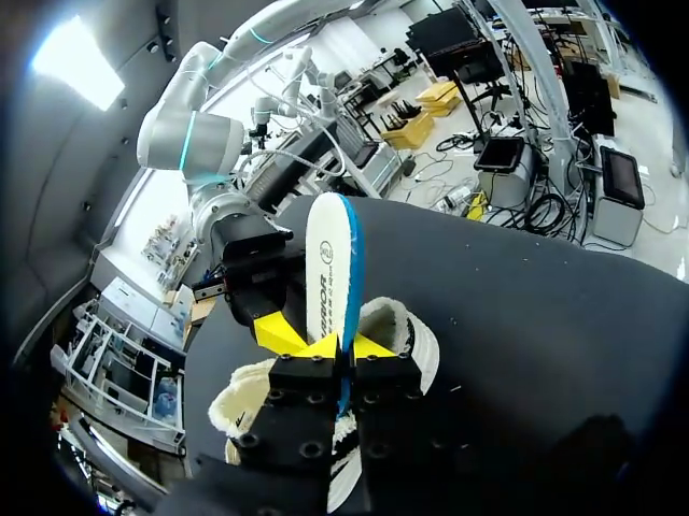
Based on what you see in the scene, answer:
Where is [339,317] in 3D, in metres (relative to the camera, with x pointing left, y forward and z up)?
(0.003, 0.103, -0.030)

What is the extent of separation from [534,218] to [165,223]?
5.365 metres

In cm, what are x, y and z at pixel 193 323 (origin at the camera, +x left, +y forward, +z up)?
(91.4, 108.4, -42.0)

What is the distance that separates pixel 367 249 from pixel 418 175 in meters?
1.626

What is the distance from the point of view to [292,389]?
71 mm

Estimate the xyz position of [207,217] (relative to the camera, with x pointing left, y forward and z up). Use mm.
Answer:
(165, 231, 41)

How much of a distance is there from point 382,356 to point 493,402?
0.101 meters

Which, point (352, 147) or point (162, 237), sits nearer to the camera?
point (352, 147)

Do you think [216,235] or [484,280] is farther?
[216,235]

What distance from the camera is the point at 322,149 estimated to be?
4.154ft

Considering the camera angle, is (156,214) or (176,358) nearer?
(176,358)

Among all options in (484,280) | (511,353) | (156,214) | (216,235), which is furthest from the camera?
(156,214)

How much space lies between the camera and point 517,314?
12.8 centimetres

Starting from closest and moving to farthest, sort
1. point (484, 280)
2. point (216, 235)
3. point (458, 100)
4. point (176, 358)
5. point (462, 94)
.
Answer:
point (484, 280)
point (216, 235)
point (462, 94)
point (458, 100)
point (176, 358)

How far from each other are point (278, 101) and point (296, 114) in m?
0.154

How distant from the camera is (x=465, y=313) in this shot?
6.28 inches

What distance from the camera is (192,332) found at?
1072 mm

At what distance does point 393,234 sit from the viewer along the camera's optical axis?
27.4 centimetres

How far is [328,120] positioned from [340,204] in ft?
6.158

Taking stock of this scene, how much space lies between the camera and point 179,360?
102.56 inches

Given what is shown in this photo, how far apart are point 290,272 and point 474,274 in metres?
0.162

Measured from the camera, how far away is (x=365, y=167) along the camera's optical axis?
163.8 centimetres

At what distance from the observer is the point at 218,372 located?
1.192 feet
